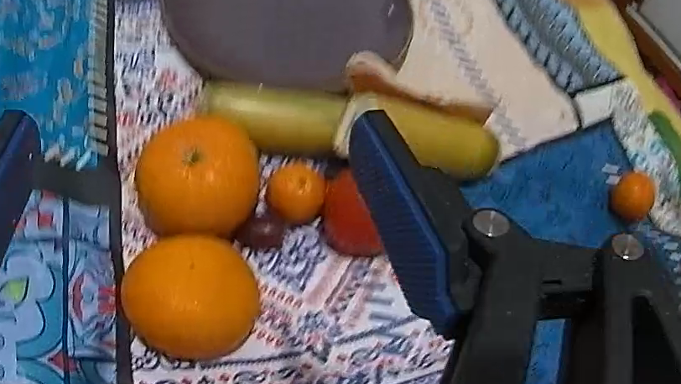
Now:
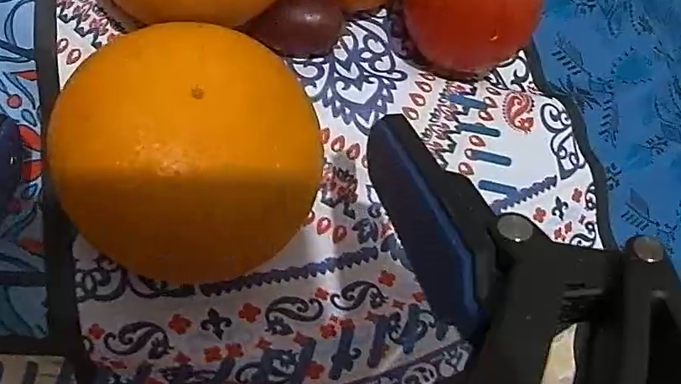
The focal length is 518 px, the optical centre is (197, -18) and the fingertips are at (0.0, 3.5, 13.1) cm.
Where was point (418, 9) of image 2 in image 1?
[332, 220]
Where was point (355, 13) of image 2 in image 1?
[295, 223]
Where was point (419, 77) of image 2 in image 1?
[335, 257]
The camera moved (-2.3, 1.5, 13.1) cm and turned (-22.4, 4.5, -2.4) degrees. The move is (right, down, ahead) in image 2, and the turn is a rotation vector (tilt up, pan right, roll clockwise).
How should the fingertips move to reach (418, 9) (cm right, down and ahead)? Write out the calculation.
Match in image 1: (332, 220)
Lens distortion: large, but it has little effect on this depth
With the camera's turn undone = (332, 220) rotated by (22.4, -4.5, 2.4) degrees = (274, 5)
Shift in x = 274 − 418 = -144 px
Pixels from centre = 274 − 197 = 77 px
Depth = (focal length × move right − pixels from centre × move ahead) / shift = (518 × (-2.3) − 77 × 13.1) / (-144) = (-1191.4 − 1008.7) / (-144) = -2200.1 / (-144) = 15.3 cm
Right of the camera ≈ 7.0 cm
Down from the camera ≈ 0.8 cm
Offset = (right, down, depth) − fingertips = (7.0, 0.8, 15.3) − (0.0, 3.5, 13.1) = (7.0, -2.7, 2.2) cm
Would the fingertips close on that exact spot? no
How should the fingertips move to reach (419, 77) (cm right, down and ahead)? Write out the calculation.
Match in image 1: (335, 257)
Lens distortion: large, but it has little effect on this depth
With the camera's turn undone = (335, 257) rotated by (22.4, -4.5, 2.4) degrees = (273, 34)
Shift in x = 273 − 419 = -146 px
Pixels from centre = 273 − 197 = 76 px
Depth = (focal length × move right − pixels from centre × move ahead) / shift = (518 × (-2.3) − 76 × 13.1) / (-146) = (-1191.4 − 995.6) / (-146) = -2187 / (-146) = 15.0 cm
Right of the camera ≈ 7.0 cm
Down from the camera ≈ 3.0 cm
Offset = (right, down, depth) − fingertips = (7.0, 3.0, 15.0) − (0.0, 3.5, 13.1) = (7.0, -0.5, 1.9) cm
Would the fingertips close on that exact spot? no
